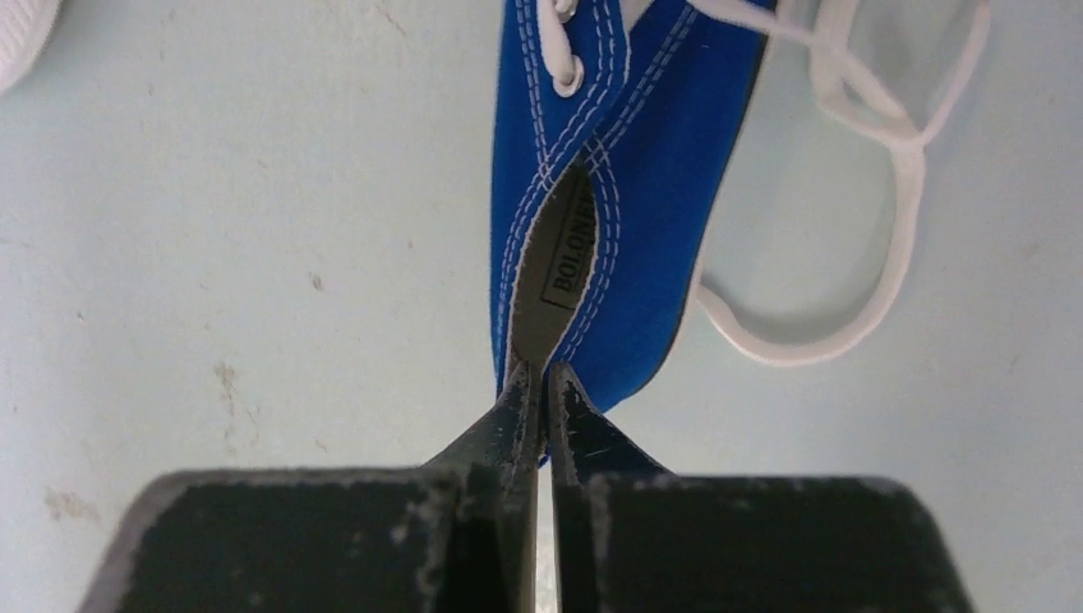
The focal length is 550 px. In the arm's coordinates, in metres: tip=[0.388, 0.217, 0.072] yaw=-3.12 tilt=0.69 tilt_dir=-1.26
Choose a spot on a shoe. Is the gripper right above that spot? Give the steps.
Shoe: at (644, 50)
Going straight down, the gripper lands at: (585, 315)
Gap right in the image ≈ 0.022 m
Gap up in the image ≈ 0.087 m
Image right, in the arm's axes = (cos(yaw), sin(yaw)) = (cos(-3.12), sin(-3.12)) = (-1.000, -0.022)
Image up, in the arm's axes = (-sin(yaw), cos(yaw)) = (0.022, -1.000)
Move = gap right × image right + gap up × image up = 0.022 × (-1.000, -0.022) + 0.087 × (0.022, -1.000) = (-0.020, -0.087) m
Goal = tip + move = (0.388, 0.217) + (-0.020, -0.087) = (0.368, 0.130) m
Length of the move = √((-0.020)² + (-0.087)²) = 0.089 m
Lined up (within 0.02 m)? 0.089 ≥ 0.02, so no
